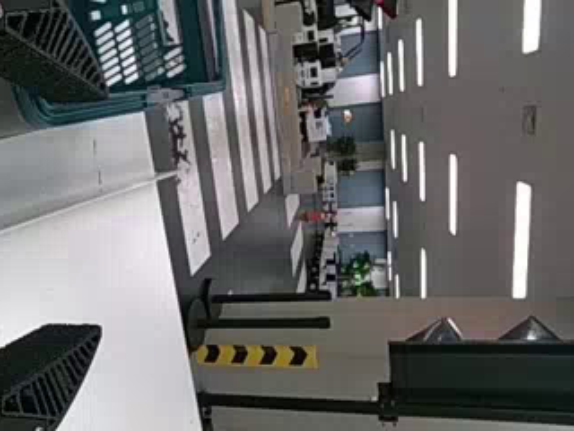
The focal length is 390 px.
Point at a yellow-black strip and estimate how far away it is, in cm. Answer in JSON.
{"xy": [219, 354], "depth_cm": 251.4}
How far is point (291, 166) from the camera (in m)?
6.82
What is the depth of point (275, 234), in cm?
565.3
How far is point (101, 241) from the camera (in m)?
0.46
